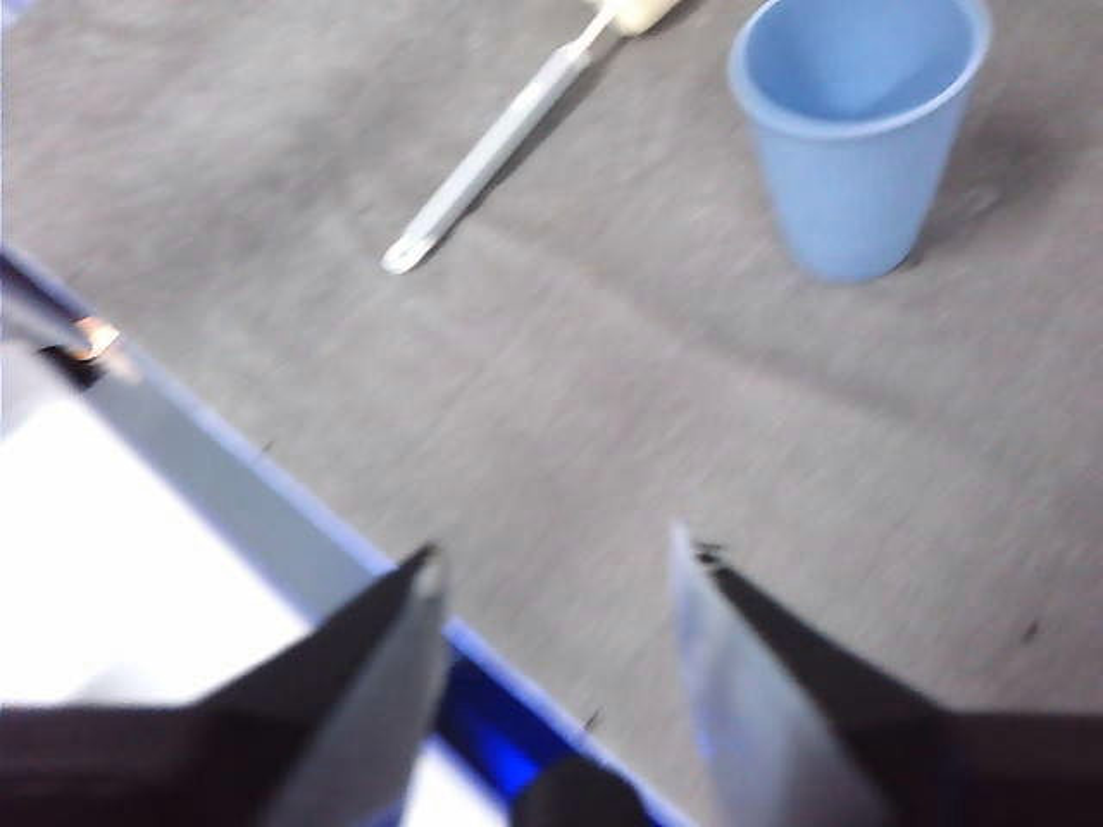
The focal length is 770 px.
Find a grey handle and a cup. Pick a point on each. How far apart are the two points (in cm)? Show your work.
Grey handle: pixel (461, 188), depth: about 42.6 cm
Cup: pixel (852, 87), depth: about 29.5 cm
Offset in the image plane: about 16.6 cm
Depth offset = 42.6 - 29.5 = 13.1 cm
Total distance = sqrt(offset in the image plane^2 + depth offset^2) = sqrt(16.6^2 + 13.1^2) = 21.1 cm
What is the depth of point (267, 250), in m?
0.462
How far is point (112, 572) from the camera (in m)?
0.391
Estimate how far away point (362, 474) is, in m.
0.379
